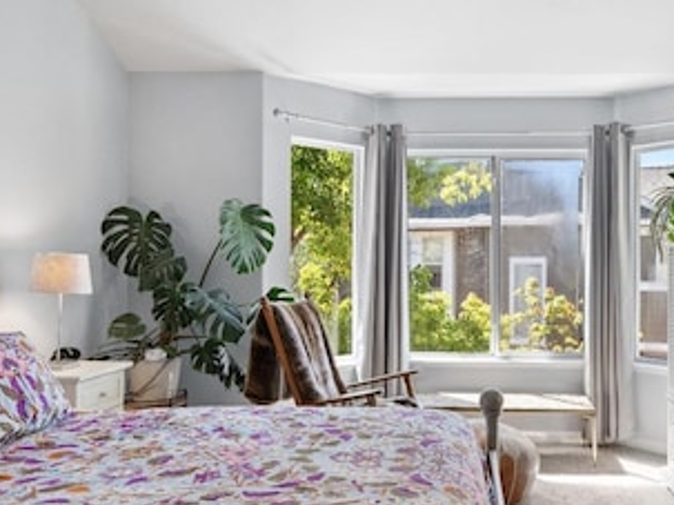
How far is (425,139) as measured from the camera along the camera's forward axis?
17.0 ft

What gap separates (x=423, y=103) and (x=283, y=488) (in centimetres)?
398

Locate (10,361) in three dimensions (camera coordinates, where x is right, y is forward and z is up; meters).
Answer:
(-0.98, 2.45, -0.34)

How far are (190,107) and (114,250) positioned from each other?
3.34 feet

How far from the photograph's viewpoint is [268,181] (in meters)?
4.72

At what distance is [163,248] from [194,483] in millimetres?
2961

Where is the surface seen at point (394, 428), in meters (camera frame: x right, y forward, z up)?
(0.18, 2.15, -0.52)

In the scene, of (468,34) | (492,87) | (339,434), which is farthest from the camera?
(492,87)

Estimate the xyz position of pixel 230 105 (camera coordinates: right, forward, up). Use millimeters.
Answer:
(-631, 4754, 908)

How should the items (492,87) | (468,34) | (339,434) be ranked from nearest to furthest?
(339,434) < (468,34) < (492,87)

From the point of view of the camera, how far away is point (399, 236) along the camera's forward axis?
5.00 meters

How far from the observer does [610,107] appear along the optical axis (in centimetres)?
488

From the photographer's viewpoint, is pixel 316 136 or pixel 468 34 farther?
pixel 316 136

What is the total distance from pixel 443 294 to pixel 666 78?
2.11m

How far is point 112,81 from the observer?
465cm

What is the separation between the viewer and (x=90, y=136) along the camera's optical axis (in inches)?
173

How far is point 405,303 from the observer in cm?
497

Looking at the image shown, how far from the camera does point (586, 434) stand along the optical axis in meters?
4.75

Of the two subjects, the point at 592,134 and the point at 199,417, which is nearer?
the point at 199,417

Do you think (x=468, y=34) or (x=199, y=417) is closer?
(x=199, y=417)

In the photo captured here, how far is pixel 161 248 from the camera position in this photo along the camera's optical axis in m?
4.52

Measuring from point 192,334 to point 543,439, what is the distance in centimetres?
239

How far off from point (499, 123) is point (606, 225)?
41.5 inches
